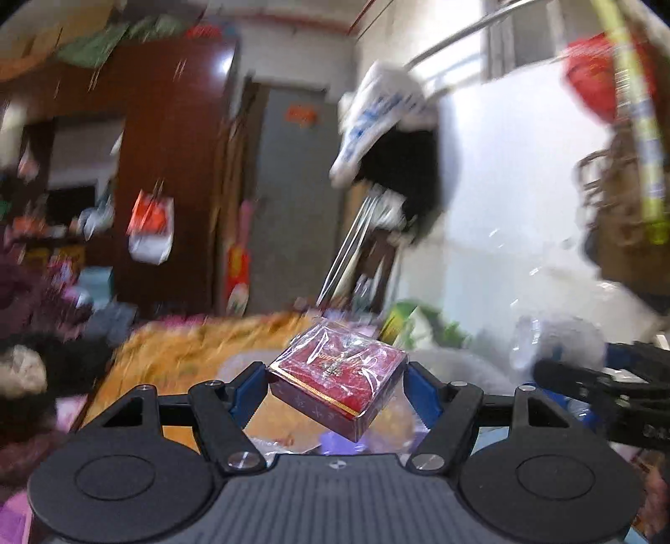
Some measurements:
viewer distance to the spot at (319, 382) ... 5.2 inches
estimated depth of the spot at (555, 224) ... 27.1 inches
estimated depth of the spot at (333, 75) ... 92.8 inches
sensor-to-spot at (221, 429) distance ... 2.8 inches
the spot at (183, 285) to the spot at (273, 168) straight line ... 46.0 inches
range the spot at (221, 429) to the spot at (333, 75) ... 121.9 inches
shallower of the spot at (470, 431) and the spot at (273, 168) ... the spot at (470, 431)
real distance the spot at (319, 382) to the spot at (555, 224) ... 34.0 inches
